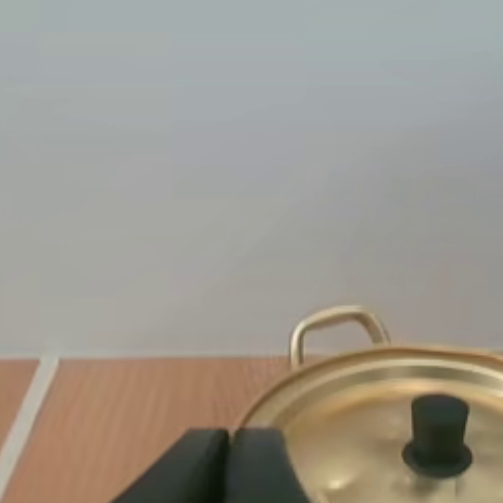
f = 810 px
<question>Quick one: is the black knob at (437,452) under 50 mm wide?</question>
<answer>Yes.</answer>
<question>What is the true length of the black knob at (437,452), not its size in pixels? No need to be exact.</question>
<answer>That's around 32 mm.</answer>
<question>Looking at this photo, what's the depth of the lid at (487,493)? No need to be exact.</question>
<answer>It's 312 mm away.</answer>
<question>camera to the black knob at (437,452) distance pls
No need to be exact.</question>
<answer>317 mm, roughly.</answer>
